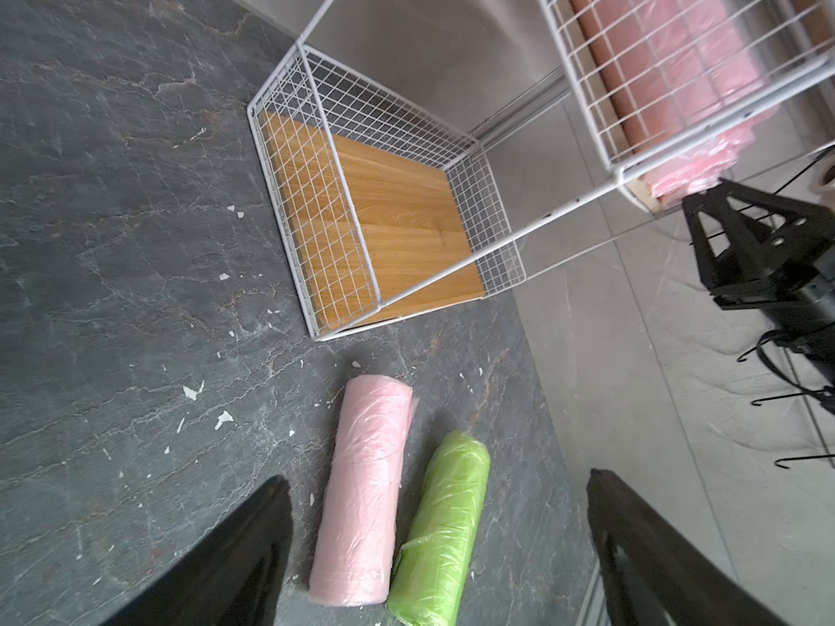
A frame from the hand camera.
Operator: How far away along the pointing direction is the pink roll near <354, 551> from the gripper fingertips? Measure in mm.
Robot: Roughly 68 millimeters ahead of the tips.
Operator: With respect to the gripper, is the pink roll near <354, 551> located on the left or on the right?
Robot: My answer: left.
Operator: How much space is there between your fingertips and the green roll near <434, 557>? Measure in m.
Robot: Distance is 0.216 meters.
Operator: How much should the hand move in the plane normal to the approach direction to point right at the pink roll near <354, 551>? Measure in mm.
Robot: Move 55 millimeters left and 144 millimeters down.
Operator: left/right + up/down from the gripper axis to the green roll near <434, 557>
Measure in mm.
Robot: It's 6 millimeters left and 195 millimeters down.
